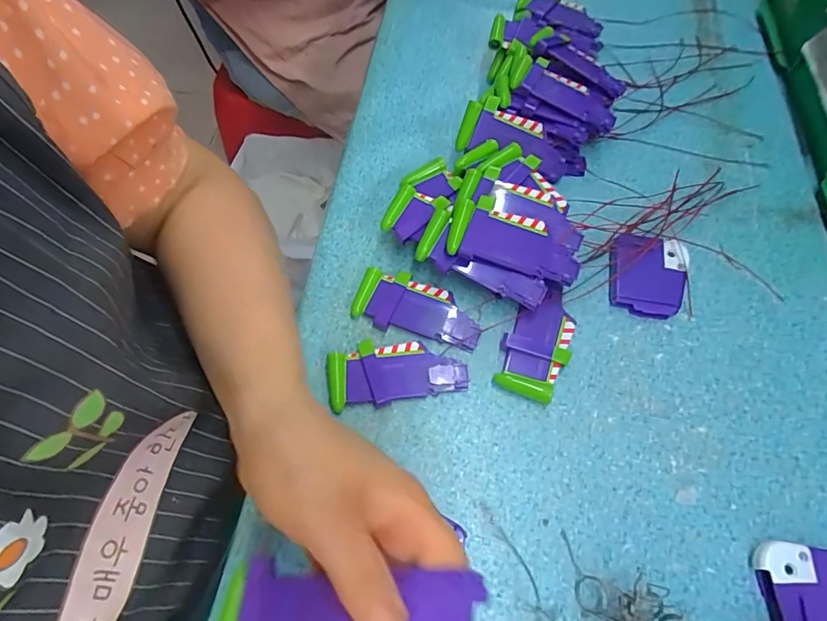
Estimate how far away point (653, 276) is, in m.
0.326
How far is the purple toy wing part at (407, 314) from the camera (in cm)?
32.7
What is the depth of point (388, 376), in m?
0.303
